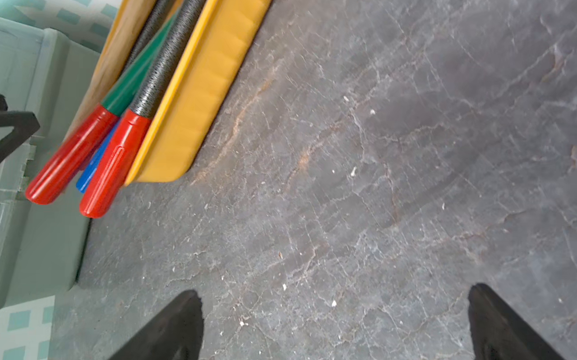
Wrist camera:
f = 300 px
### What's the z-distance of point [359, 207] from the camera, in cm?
approximately 23.4 cm

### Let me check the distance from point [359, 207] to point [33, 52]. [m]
approximately 0.582 m

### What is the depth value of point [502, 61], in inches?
approximately 6.7 in

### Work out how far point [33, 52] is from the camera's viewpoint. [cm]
approximately 52.7 cm

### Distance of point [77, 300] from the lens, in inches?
approximately 24.0 in

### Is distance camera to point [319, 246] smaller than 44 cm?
yes

